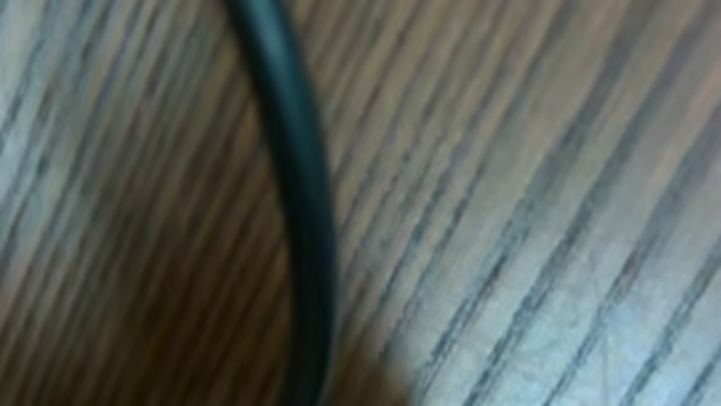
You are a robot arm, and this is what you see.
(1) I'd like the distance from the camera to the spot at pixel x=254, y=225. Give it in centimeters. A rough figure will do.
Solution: It's 10 centimeters away.
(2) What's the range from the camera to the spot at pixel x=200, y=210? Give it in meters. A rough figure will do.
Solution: 0.10 meters from the camera.
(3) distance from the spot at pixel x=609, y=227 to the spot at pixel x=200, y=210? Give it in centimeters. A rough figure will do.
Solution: My estimate is 5 centimeters.
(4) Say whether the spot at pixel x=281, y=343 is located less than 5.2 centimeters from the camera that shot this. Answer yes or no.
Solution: no
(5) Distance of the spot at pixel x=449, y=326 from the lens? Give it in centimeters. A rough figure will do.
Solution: Around 11 centimeters.
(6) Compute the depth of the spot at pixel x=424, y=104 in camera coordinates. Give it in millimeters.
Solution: 101 millimeters, roughly.
